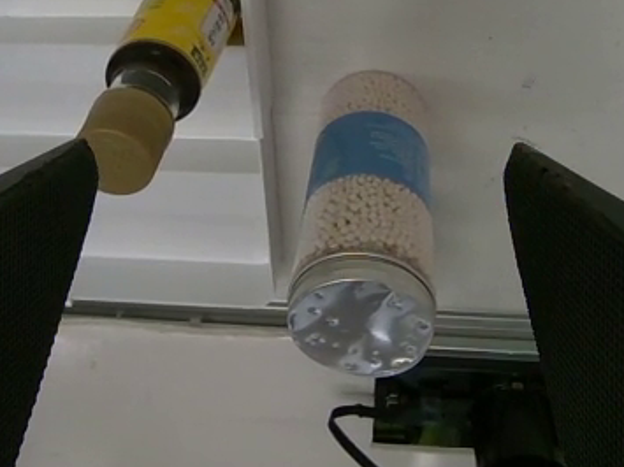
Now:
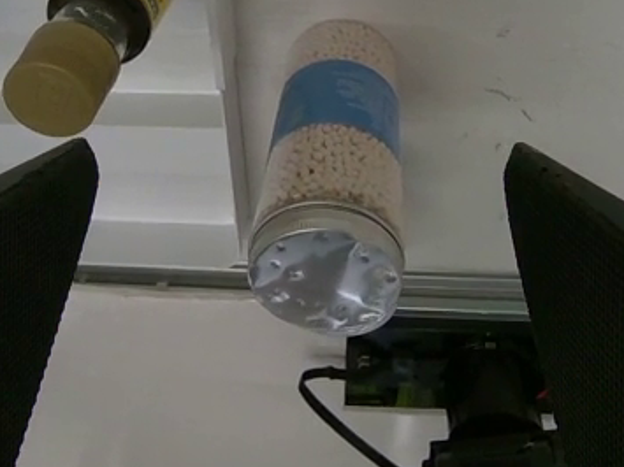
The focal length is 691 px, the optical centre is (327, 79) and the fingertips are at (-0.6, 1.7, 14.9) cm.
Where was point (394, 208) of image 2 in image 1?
[426, 257]
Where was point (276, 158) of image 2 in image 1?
[313, 208]
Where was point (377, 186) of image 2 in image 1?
[409, 237]
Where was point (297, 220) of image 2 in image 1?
[335, 270]
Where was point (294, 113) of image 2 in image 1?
[329, 164]
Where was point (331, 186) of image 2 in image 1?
[366, 238]
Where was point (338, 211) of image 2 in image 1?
[373, 262]
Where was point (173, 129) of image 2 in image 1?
[212, 173]
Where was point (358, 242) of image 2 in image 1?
[392, 292]
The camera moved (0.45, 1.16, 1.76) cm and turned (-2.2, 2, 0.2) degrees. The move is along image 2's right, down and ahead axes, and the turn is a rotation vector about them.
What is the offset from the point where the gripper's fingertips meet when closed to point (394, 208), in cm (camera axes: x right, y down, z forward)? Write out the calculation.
In image 1: (426, 257)
Lens distortion: small
Corrected for the turn = (426, 257) rotated by (2.2, -2, -0.2) degrees = (401, 228)
Shift in y = 228 - 208 = 20 px
Pixels from centre = 228 - 79 = 149 px
Depth = (focal length * move down - pixels from centre * move ahead) / shift = (691 * 1.16 - 149 * 1.76) / 20 = (801.56 - 262.24) / 20 = 539.32 / 20 = 27.0 cm
Right of the camera = (x - centre x) * depth / focal length = (394 - 327) * 27.0 / 691 = 2.6 cm
Down from the camera = (y - centre y) * depth / focal length = (208 - 79) * 27.0 / 691 = 5.0 cm
From the fingertips = (right, down, depth) - fingertips = (2.6, 5.0, 27.0) - (-0.6, 1.7, 14.9) = (3.2, 3.3, 12.1) cm
Would closing now pinch that exact spot? no
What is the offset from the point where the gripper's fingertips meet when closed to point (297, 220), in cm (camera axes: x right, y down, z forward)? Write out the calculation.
In image 1: (335, 270)
Lens distortion: small
Corrected for the turn = (335, 270) rotated by (2.2, -2, -0.2) degrees = (312, 242)
Shift in y = 242 - 220 = 22 px
Pixels from centre = 242 - 79 = 163 px
Depth = (focal length * move down - pixels from centre * move ahead) / shift = (691 * 1.16 - 163 * 1.76) / 22 = (801.56 - 286.88) / 22 = 514.68 / 22 = 23.4 cm
Right of the camera = (x - centre x) * depth / focal length = (297 - 327) * 23.4 / 691 = -1.0 cm
Down from the camera = (y - centre y) * depth / focal length = (220 - 79) * 23.4 / 691 = 4.8 cm
From the fingertips = (right, down, depth) - fingertips = (-1.0, 4.8, 23.4) - (-0.6, 1.7, 14.9) = (-0.4, 3.1, 8.5) cm
Would closing now pinch that exact spot? no
